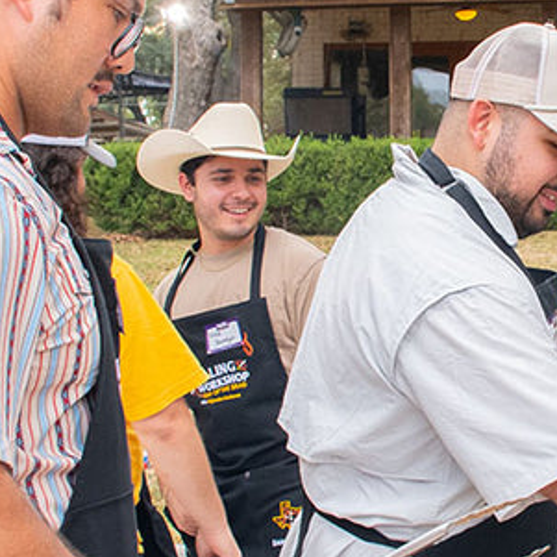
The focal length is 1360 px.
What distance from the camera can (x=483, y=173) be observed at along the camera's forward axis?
2.57 m

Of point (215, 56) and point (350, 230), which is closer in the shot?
point (350, 230)

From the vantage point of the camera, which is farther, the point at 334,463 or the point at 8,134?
the point at 334,463

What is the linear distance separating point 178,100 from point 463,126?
17172mm

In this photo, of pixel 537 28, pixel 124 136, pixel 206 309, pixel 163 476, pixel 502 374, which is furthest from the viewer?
pixel 124 136

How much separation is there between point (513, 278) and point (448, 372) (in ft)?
0.71

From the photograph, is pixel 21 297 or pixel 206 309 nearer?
pixel 21 297

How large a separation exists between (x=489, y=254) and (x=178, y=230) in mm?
17915

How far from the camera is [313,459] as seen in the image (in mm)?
2429

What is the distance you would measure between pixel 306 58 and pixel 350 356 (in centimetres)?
2231

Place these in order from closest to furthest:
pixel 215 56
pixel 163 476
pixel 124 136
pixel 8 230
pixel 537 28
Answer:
pixel 8 230 < pixel 537 28 < pixel 163 476 < pixel 215 56 < pixel 124 136

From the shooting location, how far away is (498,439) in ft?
6.88

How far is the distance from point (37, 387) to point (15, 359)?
0.27ft

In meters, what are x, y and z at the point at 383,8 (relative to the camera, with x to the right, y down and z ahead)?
(1.83, -4.64, 23.58)

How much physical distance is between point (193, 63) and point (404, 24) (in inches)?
137

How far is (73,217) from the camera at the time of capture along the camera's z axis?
10.3 feet

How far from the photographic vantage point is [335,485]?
2430 millimetres

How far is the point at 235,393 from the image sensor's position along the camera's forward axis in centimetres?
410

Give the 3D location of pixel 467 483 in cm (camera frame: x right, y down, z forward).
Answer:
(33, 36, 232)

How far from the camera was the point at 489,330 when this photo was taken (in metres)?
2.12

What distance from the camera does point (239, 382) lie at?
410 centimetres

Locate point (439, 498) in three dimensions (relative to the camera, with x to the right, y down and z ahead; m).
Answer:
(0.28, 0.38, 2.32)

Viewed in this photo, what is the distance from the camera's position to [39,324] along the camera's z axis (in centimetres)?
169
